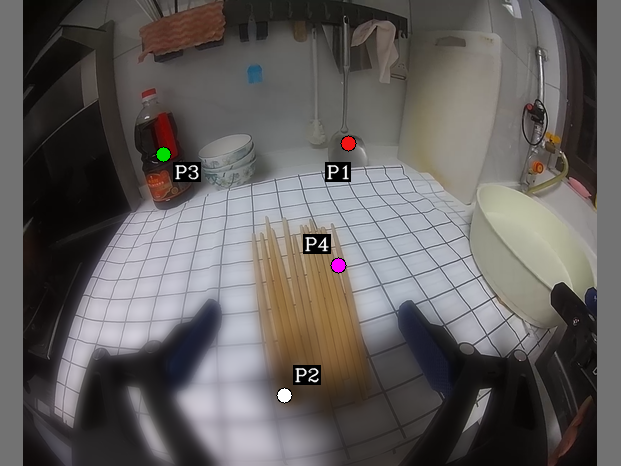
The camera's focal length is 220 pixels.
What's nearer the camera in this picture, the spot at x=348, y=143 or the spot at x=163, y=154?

the spot at x=163, y=154

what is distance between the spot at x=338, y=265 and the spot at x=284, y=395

~17 centimetres

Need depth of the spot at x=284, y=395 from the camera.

~15 centimetres

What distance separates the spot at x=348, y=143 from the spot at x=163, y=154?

~38 centimetres

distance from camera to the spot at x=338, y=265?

~27 centimetres

